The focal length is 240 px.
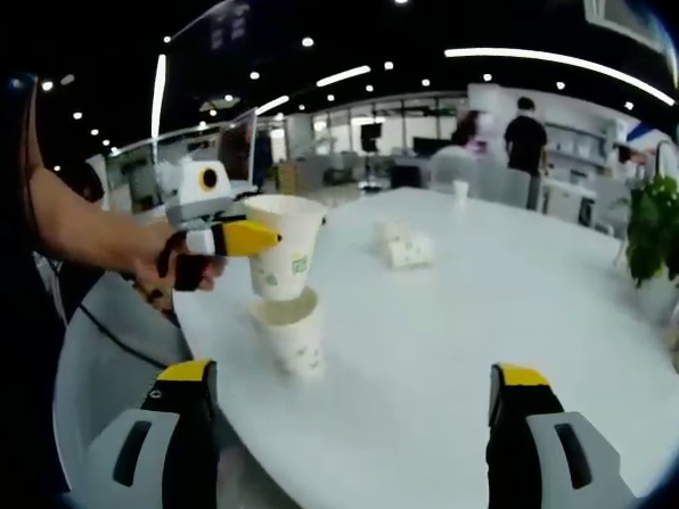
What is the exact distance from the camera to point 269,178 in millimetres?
5406

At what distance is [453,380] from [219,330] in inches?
13.60

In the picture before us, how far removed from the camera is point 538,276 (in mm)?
387

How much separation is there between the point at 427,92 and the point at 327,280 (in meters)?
5.560

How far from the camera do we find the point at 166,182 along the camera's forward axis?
0.691ft

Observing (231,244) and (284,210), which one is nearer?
(231,244)

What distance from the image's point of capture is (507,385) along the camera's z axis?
0.072 meters

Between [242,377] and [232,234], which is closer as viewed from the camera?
[232,234]

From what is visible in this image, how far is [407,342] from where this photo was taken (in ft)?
0.972

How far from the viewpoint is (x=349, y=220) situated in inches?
31.09

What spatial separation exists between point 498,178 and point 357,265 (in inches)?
43.64

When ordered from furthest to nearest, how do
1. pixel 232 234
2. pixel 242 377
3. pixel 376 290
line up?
pixel 376 290 → pixel 242 377 → pixel 232 234

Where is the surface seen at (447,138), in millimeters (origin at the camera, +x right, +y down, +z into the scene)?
(2279, -2518, 4390)

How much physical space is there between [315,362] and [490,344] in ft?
0.761

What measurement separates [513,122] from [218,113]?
6132 millimetres

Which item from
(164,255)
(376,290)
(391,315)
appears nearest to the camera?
(164,255)

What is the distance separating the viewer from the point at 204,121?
464.6 centimetres

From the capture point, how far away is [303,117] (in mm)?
5036

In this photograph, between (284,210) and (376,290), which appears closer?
(284,210)

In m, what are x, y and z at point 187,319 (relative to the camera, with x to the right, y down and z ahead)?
(-0.281, 0.117, 0.369)

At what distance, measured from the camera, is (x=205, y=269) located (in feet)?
0.809

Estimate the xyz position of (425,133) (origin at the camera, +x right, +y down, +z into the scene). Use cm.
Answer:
(187.5, -269.8, 464.2)

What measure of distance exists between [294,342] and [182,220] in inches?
6.76
